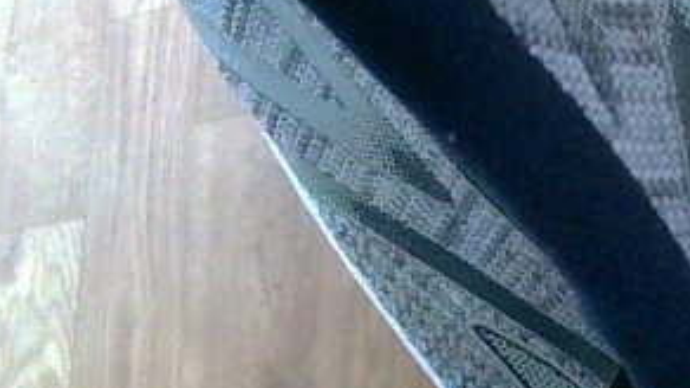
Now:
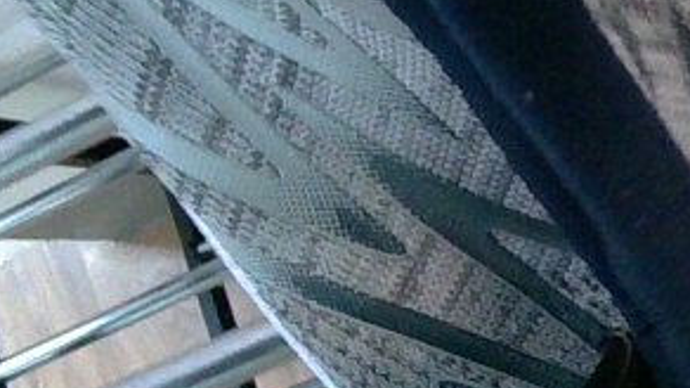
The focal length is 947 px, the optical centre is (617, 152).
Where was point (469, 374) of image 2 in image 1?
moved
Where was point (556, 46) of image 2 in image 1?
moved
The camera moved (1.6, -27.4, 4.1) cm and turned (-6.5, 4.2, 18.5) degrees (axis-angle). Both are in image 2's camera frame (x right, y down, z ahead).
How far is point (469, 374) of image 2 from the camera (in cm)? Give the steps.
Match in image 1: it moved, so can't triangulate
Depth by eye ≈ 11.0 cm
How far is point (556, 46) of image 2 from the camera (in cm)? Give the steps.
Match in image 1: it moved, so can't triangulate
Depth by eye ≈ 7.5 cm
